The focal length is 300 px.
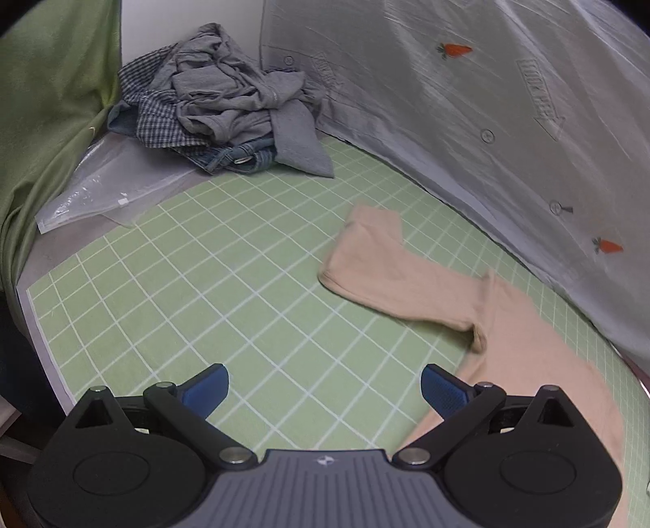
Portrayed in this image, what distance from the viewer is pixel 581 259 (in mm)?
448

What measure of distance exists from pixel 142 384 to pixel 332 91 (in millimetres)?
707

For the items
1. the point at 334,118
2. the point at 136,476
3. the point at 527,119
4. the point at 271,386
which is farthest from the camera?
the point at 334,118

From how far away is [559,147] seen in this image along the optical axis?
0.36 meters

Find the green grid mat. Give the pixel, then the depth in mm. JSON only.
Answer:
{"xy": [195, 276], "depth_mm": 323}

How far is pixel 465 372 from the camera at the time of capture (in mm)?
323

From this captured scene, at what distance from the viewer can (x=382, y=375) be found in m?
0.30

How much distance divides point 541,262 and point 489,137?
273mm

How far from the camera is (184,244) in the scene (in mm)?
347

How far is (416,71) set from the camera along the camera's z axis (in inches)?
17.78

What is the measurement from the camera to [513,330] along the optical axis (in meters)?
0.39

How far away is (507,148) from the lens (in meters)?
0.45

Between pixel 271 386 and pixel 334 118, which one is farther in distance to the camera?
pixel 334 118

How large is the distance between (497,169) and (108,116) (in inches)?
29.50

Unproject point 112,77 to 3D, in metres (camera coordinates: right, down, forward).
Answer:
(-0.446, -0.459, 0.392)

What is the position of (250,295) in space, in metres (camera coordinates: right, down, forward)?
(-0.080, 0.000, 0.327)

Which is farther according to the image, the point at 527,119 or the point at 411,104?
the point at 411,104

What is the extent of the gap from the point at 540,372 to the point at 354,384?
300 mm
